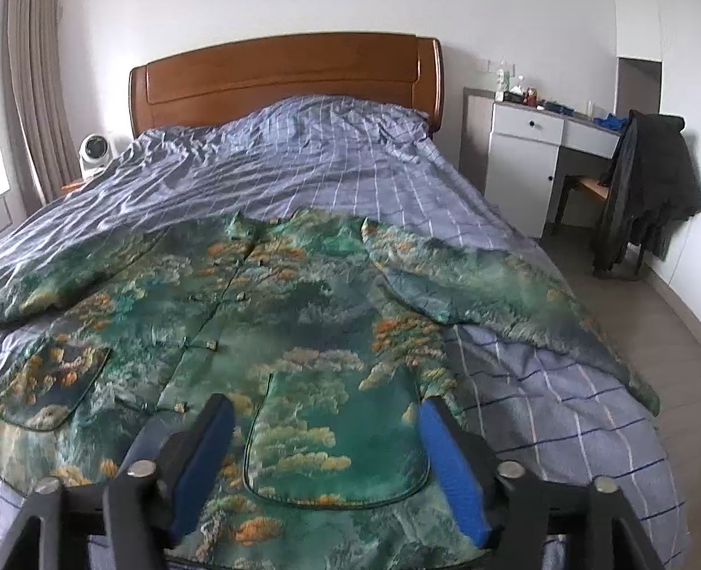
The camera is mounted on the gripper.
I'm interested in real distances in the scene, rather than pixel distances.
For the log: distance between pixel (169,365) and pixel (289,12)? A rough figure will do. Reply in plain English.
It comes to 2.1 m.
Find the depth of pixel (249,271). A rough figure will do. Reply in plain English.
Close to 0.5 m.
Report the point-to-point distance between pixel (249,271) and pixel (237,23). A rough figure will do. Reply in plain English.
Close to 1.9 m.
Distance of pixel (169,365) from the lens? A rough figure will do. Reply in plain English.
Close to 0.3 m.
Which is nearest the camera out of pixel (398,440) and pixel (457,103)? Reply in plain English.
Pixel (398,440), it seems.
Pixel (237,23) — depth? A rough figure will do. Reply in plain English.
It's roughly 1.6 m from the lens.
What is the depth value of pixel (374,27)? A rough figure will do. Reply in plain English.
Somewhere near 1.6 m.
Pixel (398,440) to pixel (457,103), how far? A rough figure will do. Reply in plain English.
The distance is about 2.1 m.
